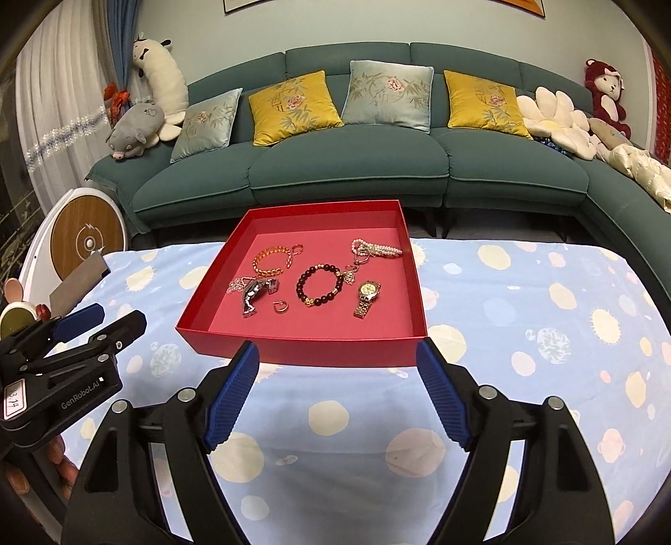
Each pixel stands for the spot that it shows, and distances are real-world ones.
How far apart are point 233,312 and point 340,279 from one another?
13.9 cm

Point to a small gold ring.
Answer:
(280, 306)

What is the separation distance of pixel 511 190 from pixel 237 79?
1.562 m

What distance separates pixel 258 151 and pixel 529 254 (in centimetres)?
102.8

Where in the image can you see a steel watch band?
[249, 290]

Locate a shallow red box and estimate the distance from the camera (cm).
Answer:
(302, 350), 21.4 cm

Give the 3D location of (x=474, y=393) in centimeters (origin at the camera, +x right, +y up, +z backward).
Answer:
(4.8, -4.2, -7.2)

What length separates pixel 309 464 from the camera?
0.164 meters

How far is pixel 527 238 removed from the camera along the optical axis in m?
0.935

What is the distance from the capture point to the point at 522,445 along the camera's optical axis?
0.454 feet

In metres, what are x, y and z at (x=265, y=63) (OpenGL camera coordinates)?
(-0.415, 1.225, -1.108)

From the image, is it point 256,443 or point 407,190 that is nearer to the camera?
point 256,443

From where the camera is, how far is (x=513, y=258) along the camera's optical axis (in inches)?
12.27

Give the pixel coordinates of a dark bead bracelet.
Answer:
(322, 285)

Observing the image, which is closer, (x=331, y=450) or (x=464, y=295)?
(x=331, y=450)

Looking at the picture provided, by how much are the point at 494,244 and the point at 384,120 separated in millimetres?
931

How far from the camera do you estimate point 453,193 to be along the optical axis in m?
0.813

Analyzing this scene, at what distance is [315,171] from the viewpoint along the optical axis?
816 millimetres

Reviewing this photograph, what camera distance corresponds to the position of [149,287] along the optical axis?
35.3 cm

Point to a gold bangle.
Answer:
(271, 260)

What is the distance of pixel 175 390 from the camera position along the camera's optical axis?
219 millimetres

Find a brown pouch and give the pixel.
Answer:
(80, 281)

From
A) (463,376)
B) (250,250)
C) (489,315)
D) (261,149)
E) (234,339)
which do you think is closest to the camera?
(463,376)
